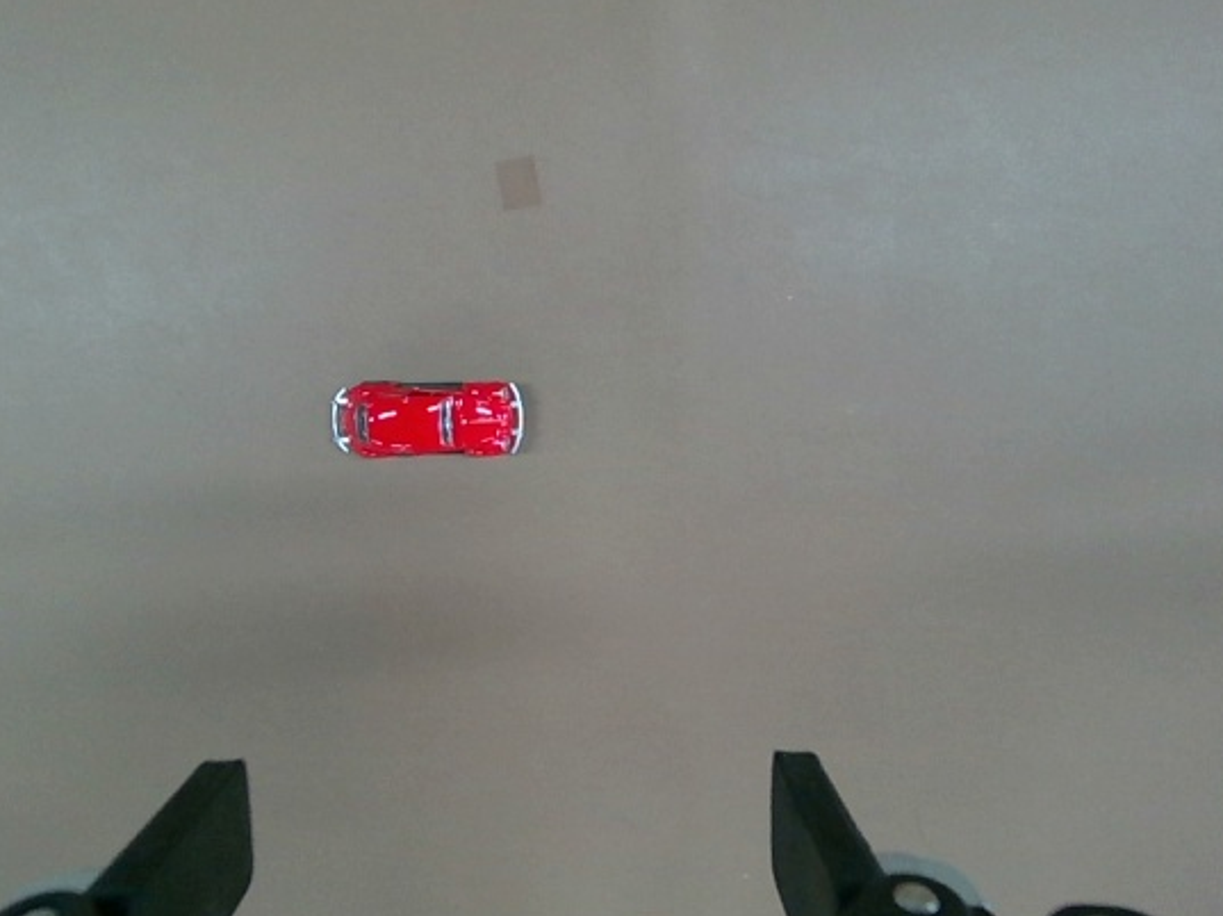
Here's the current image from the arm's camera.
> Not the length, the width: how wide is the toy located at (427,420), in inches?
~1.6 in
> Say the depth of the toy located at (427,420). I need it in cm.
~53.2 cm
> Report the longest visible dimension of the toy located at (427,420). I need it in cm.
~11.9 cm
